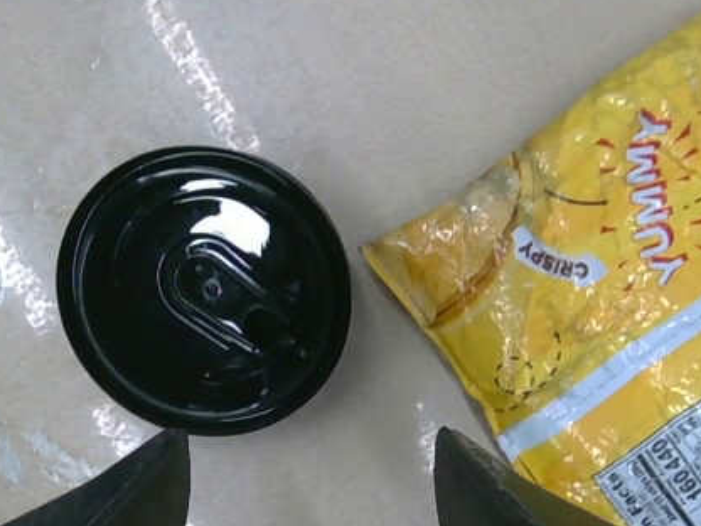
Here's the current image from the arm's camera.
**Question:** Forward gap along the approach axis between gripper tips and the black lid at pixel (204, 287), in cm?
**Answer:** 7.6cm

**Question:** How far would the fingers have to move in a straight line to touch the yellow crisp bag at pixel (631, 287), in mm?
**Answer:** 123mm

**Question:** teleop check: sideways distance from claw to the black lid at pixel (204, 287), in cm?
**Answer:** left by 3.5cm

